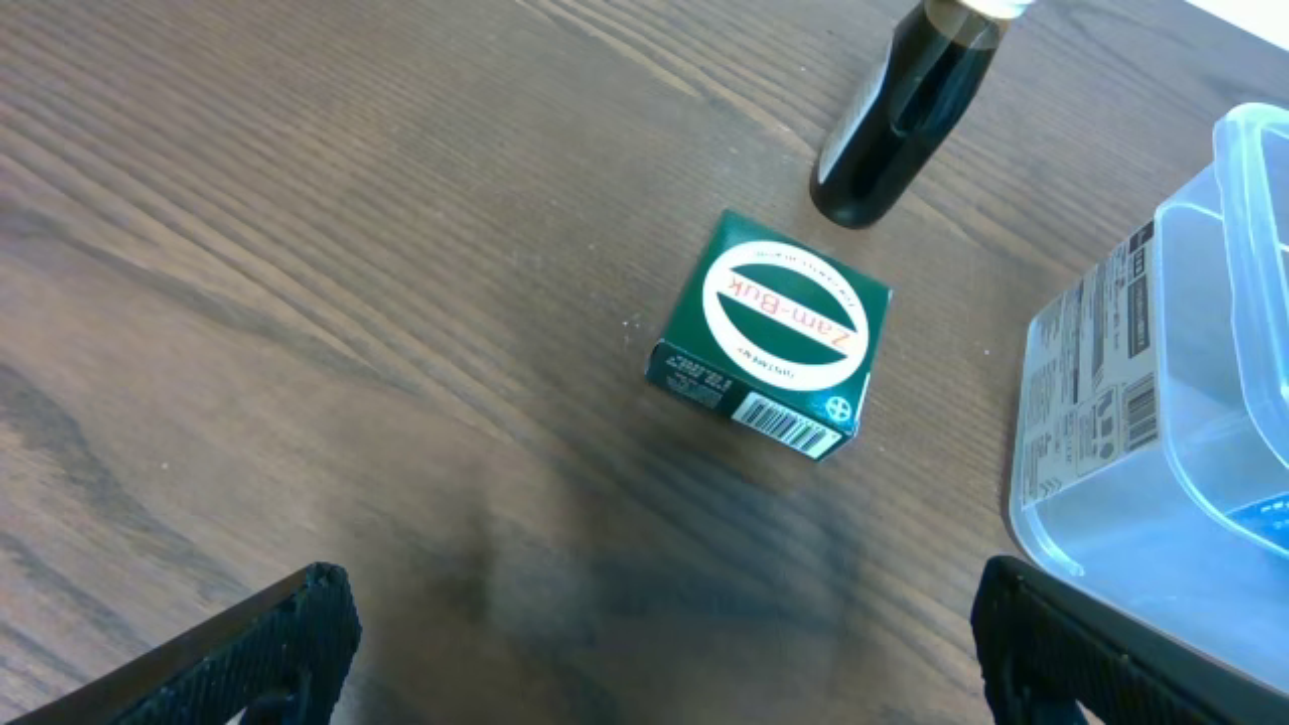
Prompt: Say the depth of the container at 1149,500.
A) 16 cm
B) 23 cm
Response: A) 16 cm

Prompt: How wide is the green square box where the fingers would close on it?
A) 6 cm
B) 3 cm
Response: A) 6 cm

Prompt: Depth to the green square box, please.
A) 41 cm
B) 5 cm
C) 20 cm
D) 10 cm
Response: C) 20 cm

